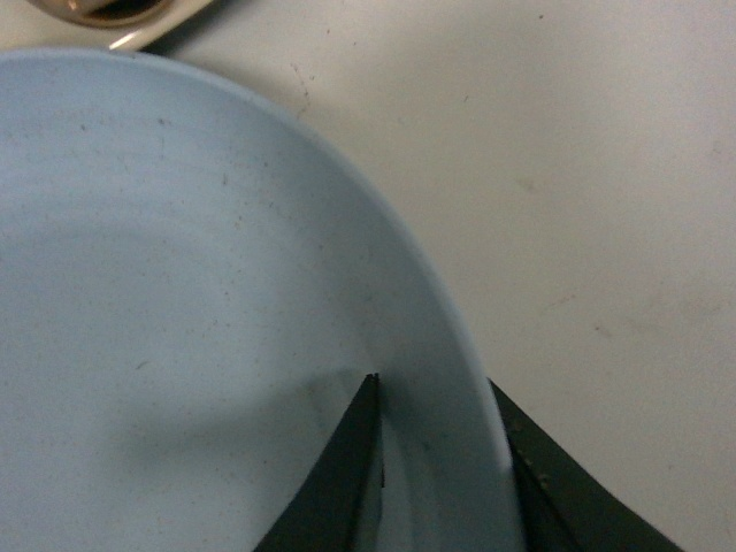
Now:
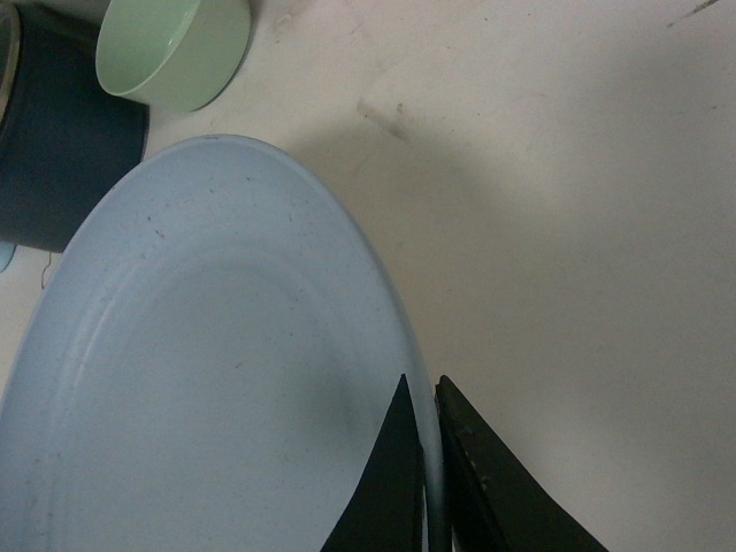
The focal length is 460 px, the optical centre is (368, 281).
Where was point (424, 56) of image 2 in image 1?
out of view
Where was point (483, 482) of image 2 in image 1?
on the gripper
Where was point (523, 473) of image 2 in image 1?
on the gripper
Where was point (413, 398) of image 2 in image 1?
on the gripper
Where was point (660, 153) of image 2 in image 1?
out of view
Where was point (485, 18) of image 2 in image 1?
out of view
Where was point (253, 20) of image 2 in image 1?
out of view
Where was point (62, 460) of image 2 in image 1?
out of view
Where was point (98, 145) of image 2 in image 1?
out of view
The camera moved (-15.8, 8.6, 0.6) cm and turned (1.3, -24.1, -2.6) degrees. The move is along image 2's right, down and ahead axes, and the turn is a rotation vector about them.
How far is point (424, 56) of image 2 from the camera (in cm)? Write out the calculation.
In image 1: out of view, so can't triangulate
Depth ≈ 21.8 cm
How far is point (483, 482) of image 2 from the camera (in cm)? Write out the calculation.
In image 1: it moves with the camera, so can't triangulate
Depth ≈ 6.8 cm
